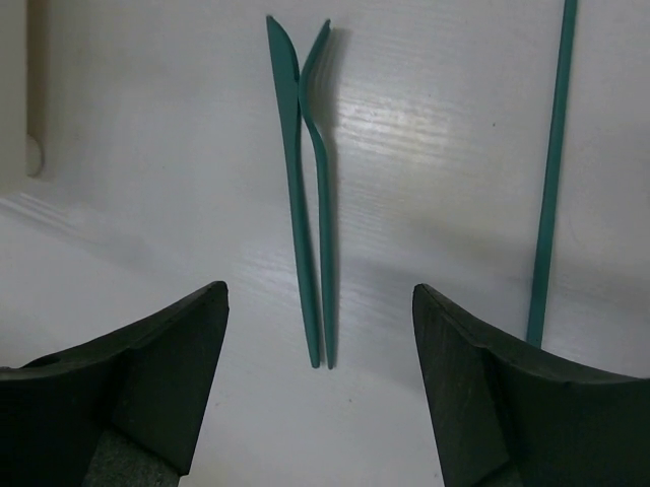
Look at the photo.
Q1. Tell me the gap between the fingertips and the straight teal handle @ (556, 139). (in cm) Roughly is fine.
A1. 12 cm

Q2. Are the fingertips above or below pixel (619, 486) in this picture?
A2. above

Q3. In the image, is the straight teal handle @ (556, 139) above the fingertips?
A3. yes

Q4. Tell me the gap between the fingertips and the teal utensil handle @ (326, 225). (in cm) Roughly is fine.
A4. 6 cm

